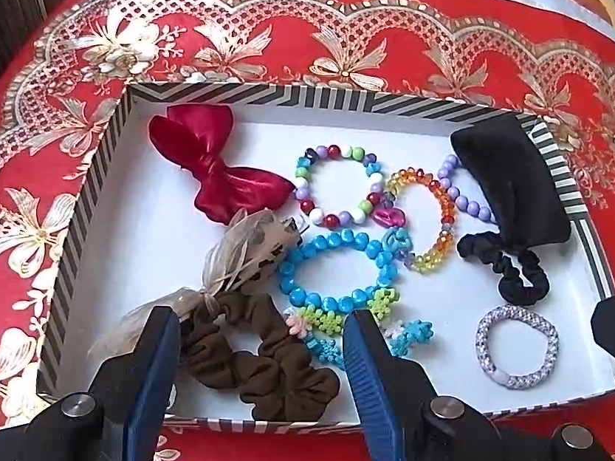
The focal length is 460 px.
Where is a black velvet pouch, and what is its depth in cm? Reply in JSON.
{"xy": [496, 148], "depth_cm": 29.0}
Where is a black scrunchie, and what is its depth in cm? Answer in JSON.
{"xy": [484, 245], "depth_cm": 25.8}
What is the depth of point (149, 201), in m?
0.295
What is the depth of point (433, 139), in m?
0.339
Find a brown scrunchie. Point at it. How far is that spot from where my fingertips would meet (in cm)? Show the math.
Where the fingertips would meet: pixel (258, 333), depth ≈ 13.1 cm
Brown scrunchie: pixel (279, 378), depth ≈ 21.0 cm
Forward = object depth - fingertip depth = 21.0 - 13.1 = 7.9 cm
Right of the fingertips ≈ 1.0 cm
Down from the fingertips ≈ 4.4 cm
Total distance = √(forward² + right² + down²) = √(7.9² + 1.0² + 4.4²) = 9.1 cm
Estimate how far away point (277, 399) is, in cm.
20.5
